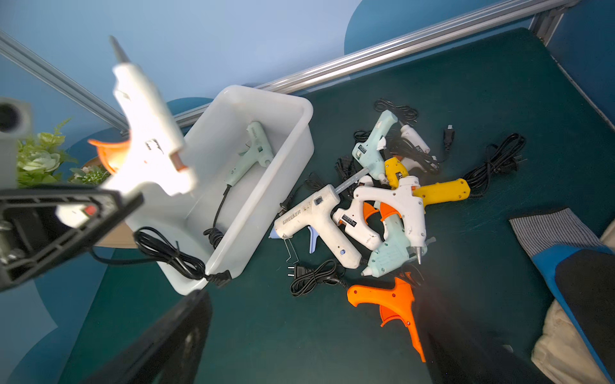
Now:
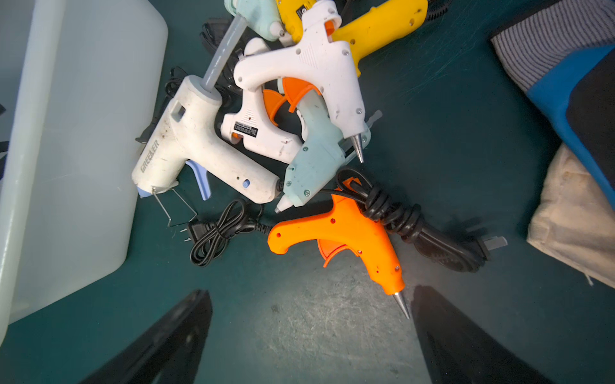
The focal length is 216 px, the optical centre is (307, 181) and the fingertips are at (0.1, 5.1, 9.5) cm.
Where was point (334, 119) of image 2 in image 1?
[407, 234]
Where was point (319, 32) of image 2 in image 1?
[407, 189]
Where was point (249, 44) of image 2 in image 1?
[363, 177]
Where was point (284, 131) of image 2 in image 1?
[371, 229]
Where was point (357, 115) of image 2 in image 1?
[421, 236]
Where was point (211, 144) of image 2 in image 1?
[328, 222]
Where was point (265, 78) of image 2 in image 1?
[369, 199]
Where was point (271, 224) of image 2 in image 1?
[348, 284]
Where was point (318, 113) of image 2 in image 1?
[396, 227]
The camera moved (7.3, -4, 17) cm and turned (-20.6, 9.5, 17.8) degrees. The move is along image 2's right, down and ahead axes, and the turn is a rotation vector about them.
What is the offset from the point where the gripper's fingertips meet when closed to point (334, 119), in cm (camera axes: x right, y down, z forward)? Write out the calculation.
In image 1: (407, 234)
Lens distortion: small
Without the rotation = (407, 234) rotated by (20.6, -9.5, -17.8) degrees = (365, 130)
Parallax in x = 365 - 334 = 31 px
Pixels from centre = 365 - 307 = 58 px
Depth = (focal length × move right - pixels from centre × move ahead) / parallax = (216 × 7.3 - 58 × 17) / 31 = (1576.8 - 986) / 31 = 590.8 / 31 = 19.1 cm
Right of the camera ≈ 2.4 cm
Down from the camera ≈ -5.1 cm
Offset = (right, down, depth) - fingertips = (2.4, -5.1, 19.1) - (0.1, 5.1, 9.5) = (2.3, -10.2, 9.6) cm
Would the fingertips close on that exact spot? no
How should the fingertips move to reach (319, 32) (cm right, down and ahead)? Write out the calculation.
In image 1: (407, 189)
Lens distortion: small, but non-square pixels can throw off triangulation
Depth ≈ 18.5 cm
Right of the camera ≈ 1.0 cm
Down from the camera ≈ -11.9 cm
Offset = (right, down, depth) - fingertips = (1.0, -11.9, 18.5) - (0.1, 5.1, 9.5) = (0.9, -17.0, 9.0) cm
Would the fingertips close on that exact spot? no
